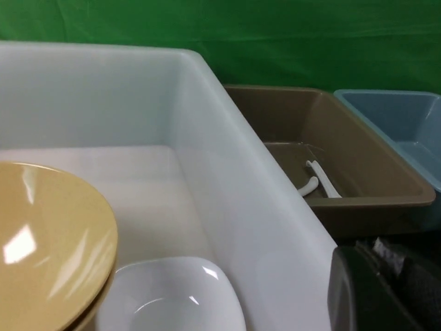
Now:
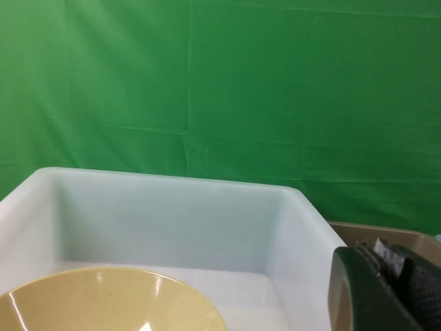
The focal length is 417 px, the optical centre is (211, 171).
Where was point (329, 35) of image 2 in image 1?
out of view
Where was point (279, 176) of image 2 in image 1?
[176, 37]
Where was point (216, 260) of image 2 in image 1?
[114, 135]
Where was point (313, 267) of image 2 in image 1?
[211, 140]
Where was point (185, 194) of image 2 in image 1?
[67, 65]
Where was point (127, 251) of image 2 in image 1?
[10, 134]
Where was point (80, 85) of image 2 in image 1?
out of view
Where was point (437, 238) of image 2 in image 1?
[335, 94]
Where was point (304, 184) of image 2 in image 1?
[204, 45]
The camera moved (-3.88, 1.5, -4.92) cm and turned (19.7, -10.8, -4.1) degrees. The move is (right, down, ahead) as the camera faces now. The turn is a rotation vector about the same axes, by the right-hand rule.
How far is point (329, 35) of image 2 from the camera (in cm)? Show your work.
Match in image 1: out of view, so can't triangulate
Depth by eye ≈ 64.5 cm
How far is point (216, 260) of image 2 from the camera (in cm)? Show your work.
Match in image 1: (114, 135)
Lens distortion: small
Corrected for the turn = (114, 135) rotated by (-19.7, 10.8, 4.1) degrees = (191, 276)
Disparity in x = 191 - 216 = -25 px
Pixels from centre = 191 - 211 = -20 px
Depth = (focal length × move right - pixels from centre × move ahead) / disparity = (417 × (-3.88) - (-20) × (-4.92)) / (-25) = (-1617.96 - 98.4) / (-25) = -1716.36 / (-25) = 68.7 cm
